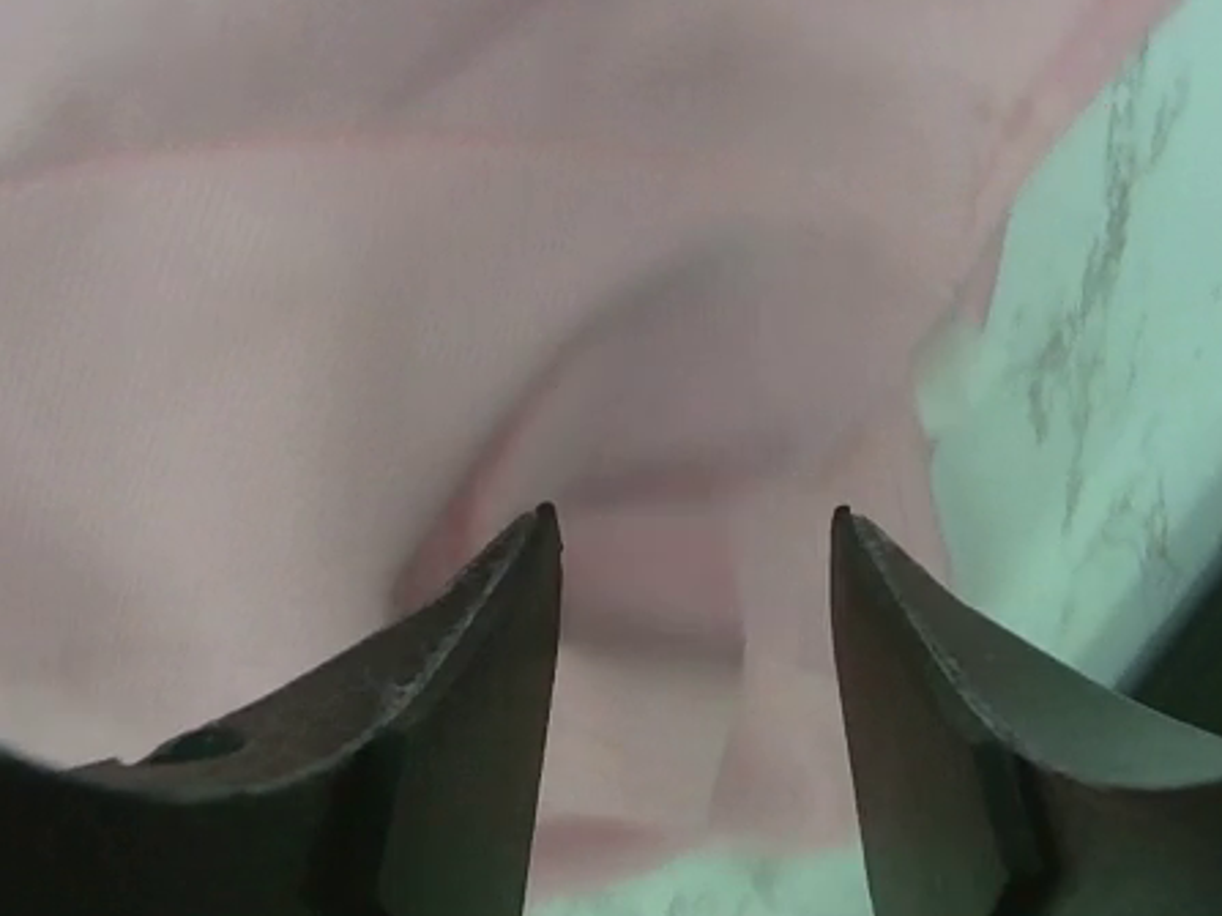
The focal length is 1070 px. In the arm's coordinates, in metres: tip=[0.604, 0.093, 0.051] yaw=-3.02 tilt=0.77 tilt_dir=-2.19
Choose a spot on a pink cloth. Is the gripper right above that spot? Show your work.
Pink cloth: pixel (386, 140)
Spot straight below the gripper: (638, 502)
Error right in the picture ≈ -0.033 m
Error up in the picture ≈ 0.055 m
Picture right, in the arm's axes = (cos(yaw), sin(yaw)) = (cos(-3.02), sin(-3.02)) = (-0.993, -0.121)
Picture up, in the arm's axes = (-sin(yaw), cos(yaw)) = (0.121, -0.993)
Move = error right * picture right + error up * picture up = -0.033 * (-0.993, -0.121) + 0.055 * (0.121, -0.993) = (0.039, -0.051) m
Target = tip + move = (0.604, 0.093) + (0.039, -0.051) = (0.643, 0.042) m
Length of the move = sqrt(0.039^2 + (-0.051)^2) = 0.064 m
Lined up (within 0.02 m)? 0.064 >= 0.02, so no
